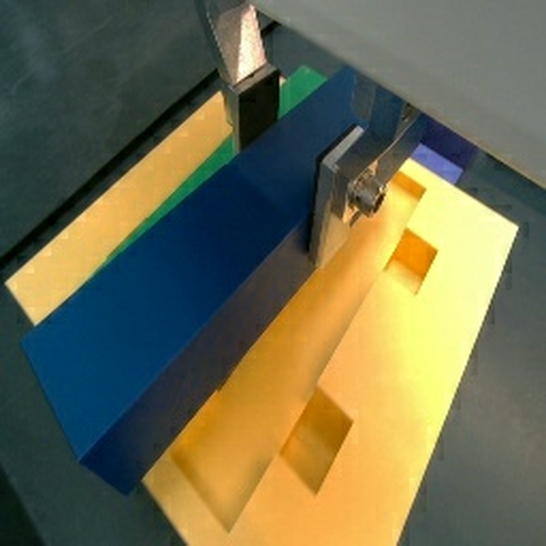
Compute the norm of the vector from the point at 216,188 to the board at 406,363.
4.8 inches.
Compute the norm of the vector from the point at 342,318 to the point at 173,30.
11.4 inches.
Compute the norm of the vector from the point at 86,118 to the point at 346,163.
11.1 inches.
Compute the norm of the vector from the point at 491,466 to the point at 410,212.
5.2 inches.
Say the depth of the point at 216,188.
4.9 inches.
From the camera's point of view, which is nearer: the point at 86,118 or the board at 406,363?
The board at 406,363.
